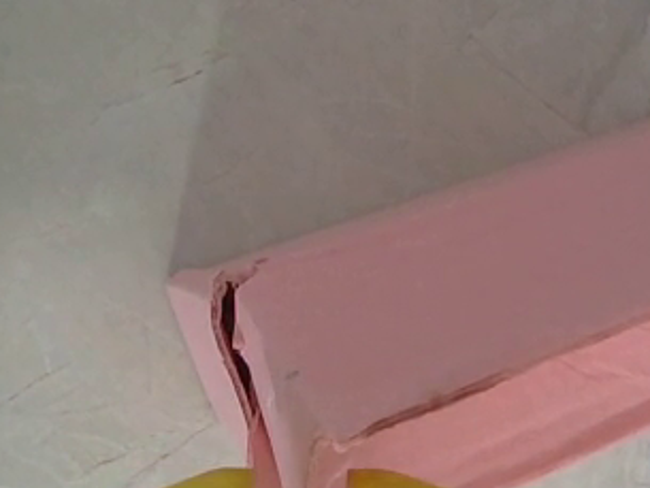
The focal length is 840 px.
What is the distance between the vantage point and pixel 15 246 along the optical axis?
0.206 metres

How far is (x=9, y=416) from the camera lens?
0.670 feet

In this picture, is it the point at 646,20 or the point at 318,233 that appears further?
the point at 646,20

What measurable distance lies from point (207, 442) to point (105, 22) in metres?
0.111

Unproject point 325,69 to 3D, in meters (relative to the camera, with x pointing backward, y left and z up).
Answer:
(-0.225, 0.000, 0.048)

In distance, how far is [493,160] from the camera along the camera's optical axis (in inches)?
9.28

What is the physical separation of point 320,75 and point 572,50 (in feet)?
0.248

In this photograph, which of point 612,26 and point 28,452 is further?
point 612,26

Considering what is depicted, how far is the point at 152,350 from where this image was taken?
0.213 m

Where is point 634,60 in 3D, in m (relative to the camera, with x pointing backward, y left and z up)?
(-0.247, -0.091, 0.054)

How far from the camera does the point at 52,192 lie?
8.19 inches

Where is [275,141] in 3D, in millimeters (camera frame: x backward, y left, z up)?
(-222, 13, 27)

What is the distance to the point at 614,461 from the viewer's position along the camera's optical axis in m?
0.241

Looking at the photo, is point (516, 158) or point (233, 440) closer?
point (233, 440)

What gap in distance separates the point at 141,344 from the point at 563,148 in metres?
0.129

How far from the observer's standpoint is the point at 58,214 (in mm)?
208

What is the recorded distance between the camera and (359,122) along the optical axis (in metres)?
0.227

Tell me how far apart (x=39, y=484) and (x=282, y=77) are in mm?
120

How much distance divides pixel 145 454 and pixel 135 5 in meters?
0.115

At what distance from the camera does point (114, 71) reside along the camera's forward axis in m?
0.212
